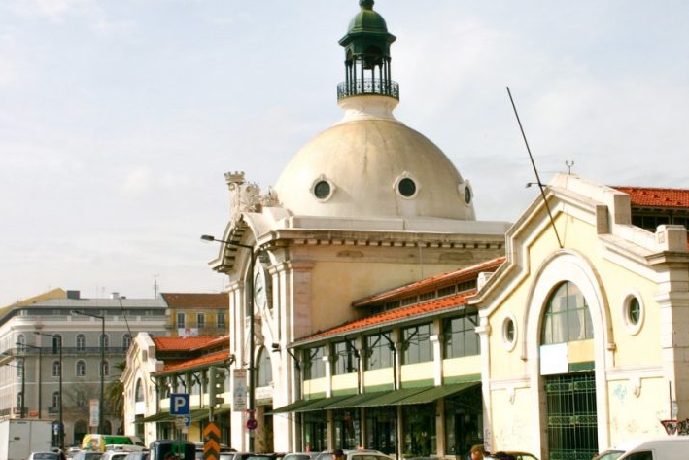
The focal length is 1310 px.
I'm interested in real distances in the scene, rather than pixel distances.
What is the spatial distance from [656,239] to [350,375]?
2229cm

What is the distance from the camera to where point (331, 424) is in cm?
5342

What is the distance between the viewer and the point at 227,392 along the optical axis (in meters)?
69.7

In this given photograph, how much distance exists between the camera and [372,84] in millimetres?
65899

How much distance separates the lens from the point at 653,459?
26013 mm

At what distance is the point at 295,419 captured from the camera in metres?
58.1

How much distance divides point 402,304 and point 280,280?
6.85 meters

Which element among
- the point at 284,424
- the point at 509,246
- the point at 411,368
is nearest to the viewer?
the point at 509,246

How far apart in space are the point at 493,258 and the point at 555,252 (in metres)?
24.6

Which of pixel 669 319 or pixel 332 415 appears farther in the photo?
pixel 332 415

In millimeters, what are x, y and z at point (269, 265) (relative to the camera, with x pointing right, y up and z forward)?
(-3499, -1683, 61482)

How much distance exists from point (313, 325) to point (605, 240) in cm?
2662

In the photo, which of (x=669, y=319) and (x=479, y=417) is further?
(x=479, y=417)

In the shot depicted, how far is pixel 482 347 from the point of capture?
4106 centimetres

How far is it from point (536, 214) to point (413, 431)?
11.0 meters

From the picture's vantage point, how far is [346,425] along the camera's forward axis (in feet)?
171

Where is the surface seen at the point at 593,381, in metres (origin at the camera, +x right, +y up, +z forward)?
(6.81, -4.15, 35.79)

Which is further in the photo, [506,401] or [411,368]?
[411,368]

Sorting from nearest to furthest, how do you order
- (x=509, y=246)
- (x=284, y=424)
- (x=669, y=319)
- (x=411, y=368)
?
(x=669, y=319) → (x=509, y=246) → (x=411, y=368) → (x=284, y=424)

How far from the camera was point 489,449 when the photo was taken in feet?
132

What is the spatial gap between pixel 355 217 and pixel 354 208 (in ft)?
1.98

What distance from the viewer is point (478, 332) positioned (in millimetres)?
41250

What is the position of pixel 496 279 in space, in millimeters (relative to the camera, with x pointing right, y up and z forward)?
(4640, -1517, 40094)
